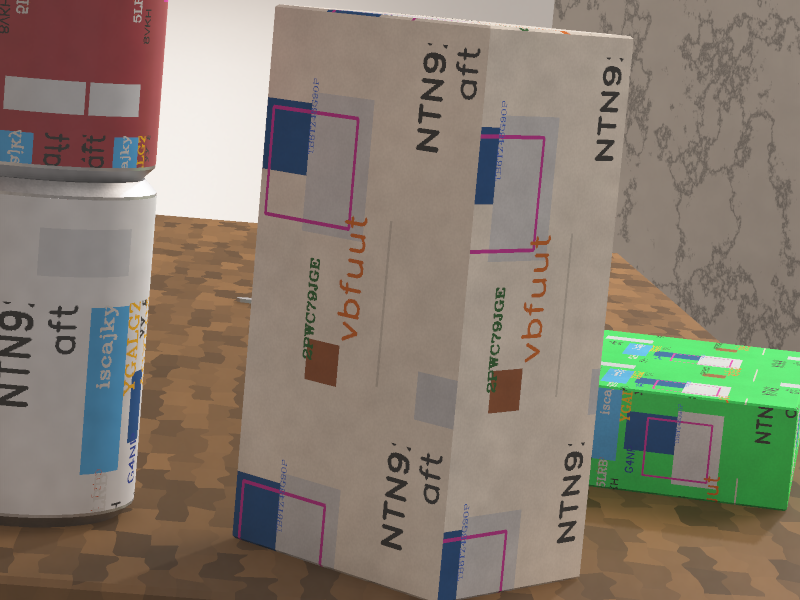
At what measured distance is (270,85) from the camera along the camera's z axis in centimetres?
74.0

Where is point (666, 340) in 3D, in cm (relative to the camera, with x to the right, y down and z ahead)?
(11.5, 1.7, 102.2)

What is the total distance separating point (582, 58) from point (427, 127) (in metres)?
0.053

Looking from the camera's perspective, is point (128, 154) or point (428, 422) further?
point (128, 154)

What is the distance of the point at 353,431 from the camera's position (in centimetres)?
72.0

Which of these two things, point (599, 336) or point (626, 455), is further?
point (626, 455)

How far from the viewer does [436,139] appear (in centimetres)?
69.2

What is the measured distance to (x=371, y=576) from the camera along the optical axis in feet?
2.351

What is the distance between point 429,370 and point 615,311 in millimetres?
722

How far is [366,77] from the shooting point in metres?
0.711

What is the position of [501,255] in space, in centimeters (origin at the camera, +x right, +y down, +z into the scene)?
(3.0, -1.3, 69.5)

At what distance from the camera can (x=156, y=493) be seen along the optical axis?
0.813 metres

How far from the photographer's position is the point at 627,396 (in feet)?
2.898

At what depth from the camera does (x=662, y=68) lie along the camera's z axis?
575.8 cm

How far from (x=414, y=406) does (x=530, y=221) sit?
65 mm

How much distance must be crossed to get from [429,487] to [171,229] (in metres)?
0.957

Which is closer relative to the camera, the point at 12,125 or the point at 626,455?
the point at 12,125
